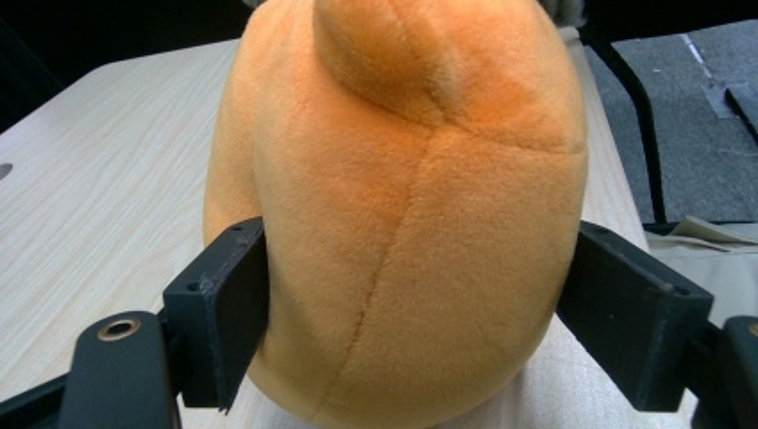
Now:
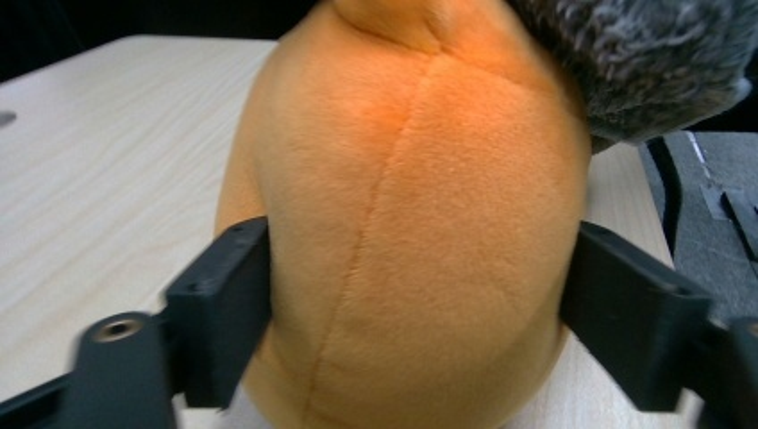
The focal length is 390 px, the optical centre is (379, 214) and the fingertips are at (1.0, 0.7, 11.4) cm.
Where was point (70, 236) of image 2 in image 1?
[81, 261]
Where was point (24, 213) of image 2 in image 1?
[38, 250]
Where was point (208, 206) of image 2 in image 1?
[196, 209]
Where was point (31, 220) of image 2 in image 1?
[45, 255]
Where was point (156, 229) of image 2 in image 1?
[153, 240]
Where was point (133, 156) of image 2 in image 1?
[122, 179]
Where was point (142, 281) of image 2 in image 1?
[148, 287]
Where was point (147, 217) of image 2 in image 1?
[144, 230]
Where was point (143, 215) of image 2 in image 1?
[141, 229]
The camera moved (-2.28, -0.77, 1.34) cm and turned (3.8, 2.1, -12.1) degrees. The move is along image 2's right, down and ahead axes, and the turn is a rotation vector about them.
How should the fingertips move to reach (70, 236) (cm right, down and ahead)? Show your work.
In image 1: (81, 261)
Lens distortion: small
Without the rotation = (81, 261) rotated by (-3.8, -2.1, 12.1) degrees = (50, 221)
Shift in x = 50 − 70 = -20 px
Pixels from centre = 50 − 379 = -329 px
Depth = (focal length × move right − pixels from centre × move ahead) / shift = (390 × (-2.28) − (-329) × 1.34) / (-20) = (-889.2 − (-440.86)) / (-20) = -448.34 / (-20) = 22.4 cm
Right of the camera ≈ -18.0 cm
Down from the camera ≈ 1.3 cm
Offset = (right, down, depth) − fingertips = (-18.0, 1.3, 22.4) − (1.0, 0.7, 11.4) = (-19.0, 0.6, 11.0) cm
If I closed now, would that point be between the fingertips? no
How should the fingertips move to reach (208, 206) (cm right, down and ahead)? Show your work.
In image 1: (196, 209)
Lens distortion: small
Without the rotation = (196, 209) rotated by (-3.8, -2.1, 12.1) degrees = (181, 194)
Shift in x = 181 − 208 = -27 px
Pixels from centre = 181 − 379 = -198 px
Depth = (focal length × move right − pixels from centre × move ahead) / shift = (390 × (-2.28) − (-198) × 1.34) / (-27) = (-889.2 − (-265.32)) / (-27) = -623.88 / (-27) = 23.1 cm
Right of the camera = (x − centre x) × depth / focal length = (208 − 379) × 23.1 / 390 = -10.1 cm
Down from the camera = (y − centre y) × depth / focal length = (206 − 214) × 23.1 / 390 = -0.5 cm
Offset = (right, down, depth) − fingertips = (-10.1, -0.5, 23.1) − (1.0, 0.7, 11.4) = (-11.1, -1.2, 11.7) cm
If I closed now, would that point be between the fingertips? no
